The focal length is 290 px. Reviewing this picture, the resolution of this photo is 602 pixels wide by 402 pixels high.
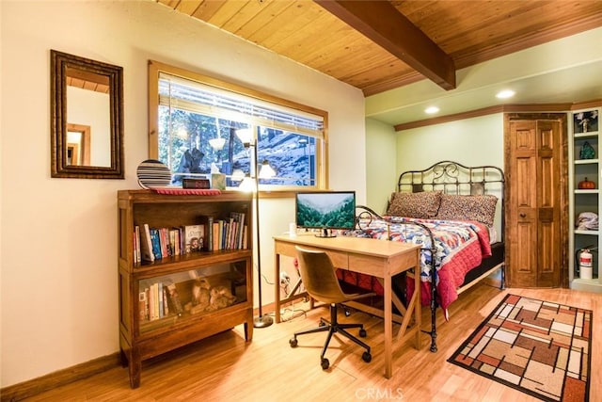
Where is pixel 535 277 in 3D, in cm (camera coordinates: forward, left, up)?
(355, -288, -94)

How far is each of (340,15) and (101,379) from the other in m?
2.80

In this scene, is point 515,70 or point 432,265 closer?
point 432,265

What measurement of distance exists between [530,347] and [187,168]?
300 cm

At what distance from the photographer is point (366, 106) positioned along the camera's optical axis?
4.04m

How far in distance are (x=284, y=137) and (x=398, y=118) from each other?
6.44 feet

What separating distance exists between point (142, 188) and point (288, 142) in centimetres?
163

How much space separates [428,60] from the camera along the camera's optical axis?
8.69 feet

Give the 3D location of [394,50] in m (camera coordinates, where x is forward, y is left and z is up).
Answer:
(2.30, -0.75, 1.20)

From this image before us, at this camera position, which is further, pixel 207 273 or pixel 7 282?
pixel 207 273

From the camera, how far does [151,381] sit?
6.01ft

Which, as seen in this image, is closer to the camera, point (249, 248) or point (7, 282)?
point (7, 282)

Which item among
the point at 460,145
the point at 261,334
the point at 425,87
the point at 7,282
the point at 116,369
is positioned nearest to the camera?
the point at 7,282

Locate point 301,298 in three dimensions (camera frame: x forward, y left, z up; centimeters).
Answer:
(315, -1, -106)

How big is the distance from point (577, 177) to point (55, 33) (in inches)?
212

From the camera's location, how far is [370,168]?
421 centimetres

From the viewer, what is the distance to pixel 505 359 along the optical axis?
2018 millimetres

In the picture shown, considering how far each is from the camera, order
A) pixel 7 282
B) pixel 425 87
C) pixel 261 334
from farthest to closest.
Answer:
pixel 425 87, pixel 261 334, pixel 7 282

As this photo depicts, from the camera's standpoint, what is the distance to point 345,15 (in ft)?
6.08

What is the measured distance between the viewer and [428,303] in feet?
7.30

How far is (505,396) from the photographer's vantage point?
1655 mm

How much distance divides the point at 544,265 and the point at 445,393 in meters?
2.87

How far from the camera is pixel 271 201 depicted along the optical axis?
9.58ft
